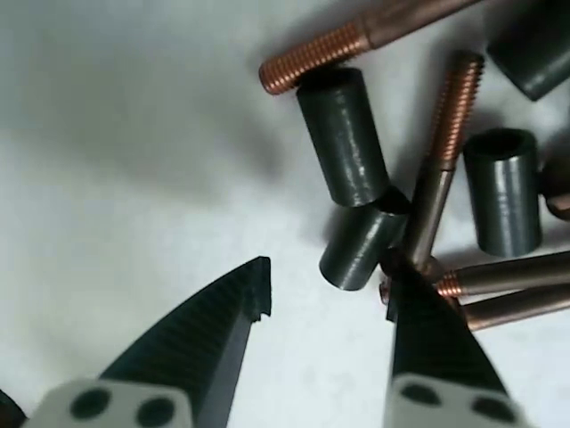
Operator: The point at <269, 325> is how far from the point at <154, 130> in mm?
Robot: The point at <154, 130> and the point at <269, 325> are 92 mm apart.
Operator: For this image, determine the depth of the point at <84, 38>. Answer in mm.
Robot: The point at <84, 38> lies at roughly 110 mm from the camera.
Operator: depth of the point at <500, 33>
Answer in mm.
Robot: From the look of it, the point at <500, 33> is 99 mm from the camera.
Operator: How far does the camera sit from the point at <150, 402> in mm?
Robot: The photo places the point at <150, 402> at a depth of 74 mm.
Operator: Report the depth value at the point at <269, 325>. Answer in mm.
Robot: Relative to the camera, the point at <269, 325> sits at a depth of 170 mm.
